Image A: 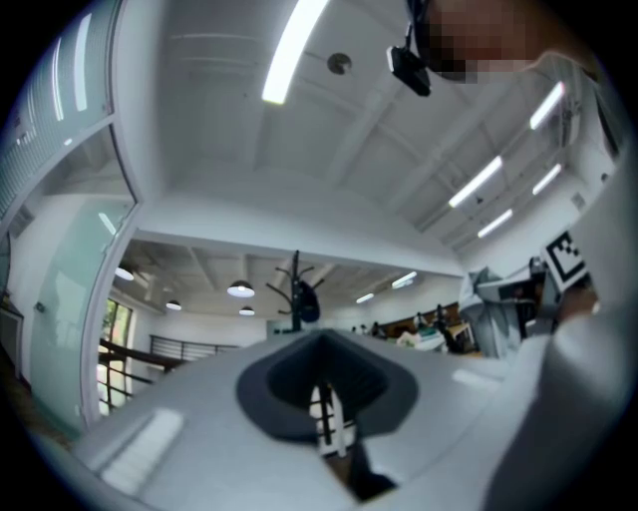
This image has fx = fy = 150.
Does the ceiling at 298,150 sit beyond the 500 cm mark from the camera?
No.
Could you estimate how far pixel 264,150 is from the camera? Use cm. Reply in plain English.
The camera sees pixel 264,150 at a depth of 221 cm.
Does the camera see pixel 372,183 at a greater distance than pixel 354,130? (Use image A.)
Yes.
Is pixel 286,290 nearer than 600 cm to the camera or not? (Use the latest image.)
No.
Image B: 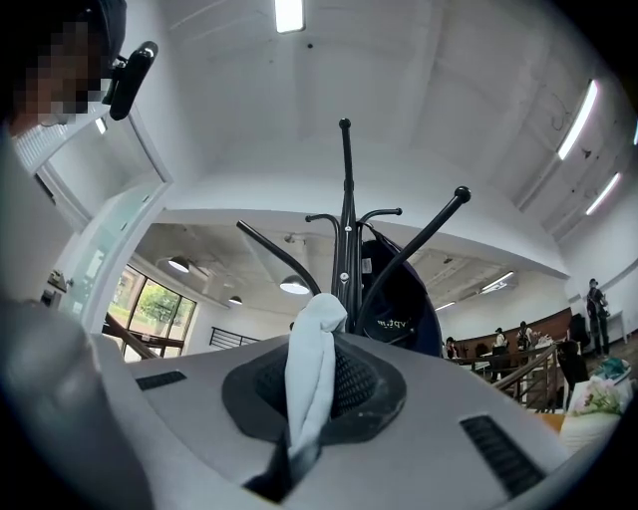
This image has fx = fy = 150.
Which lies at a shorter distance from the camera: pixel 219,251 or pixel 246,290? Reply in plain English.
In this photo, of pixel 219,251 and pixel 246,290, the one closer to the camera is pixel 219,251.
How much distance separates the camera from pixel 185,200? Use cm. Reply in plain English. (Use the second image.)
Pixel 185,200 is at a depth of 128 cm.
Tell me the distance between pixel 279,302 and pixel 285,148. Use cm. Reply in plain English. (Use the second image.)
Straight-line distance, pixel 279,302 to pixel 285,148: 624 cm.
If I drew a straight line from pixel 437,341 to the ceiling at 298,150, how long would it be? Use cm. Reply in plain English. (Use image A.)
A straight line from pixel 437,341 to the ceiling at 298,150 would be 313 cm long.
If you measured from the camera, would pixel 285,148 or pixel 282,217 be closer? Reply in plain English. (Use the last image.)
Depth-wise, of pixel 285,148 and pixel 282,217, the nearer is pixel 282,217.
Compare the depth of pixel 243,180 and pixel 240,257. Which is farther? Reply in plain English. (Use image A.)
Between pixel 240,257 and pixel 243,180, the one that lies farther from the camera is pixel 240,257.
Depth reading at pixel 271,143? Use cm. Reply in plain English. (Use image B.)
Along the camera's viewing axis, pixel 271,143 is 191 cm out.
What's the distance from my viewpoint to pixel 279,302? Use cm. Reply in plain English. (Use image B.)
Pixel 279,302 appears at a camera distance of 666 cm.
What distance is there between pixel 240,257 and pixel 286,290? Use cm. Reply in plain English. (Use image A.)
A string stretched from pixel 240,257 to pixel 286,290 would measure 345 cm.
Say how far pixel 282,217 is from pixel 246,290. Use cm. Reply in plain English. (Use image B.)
The 3D distance between pixel 282,217 and pixel 246,290 comes to 675 cm.
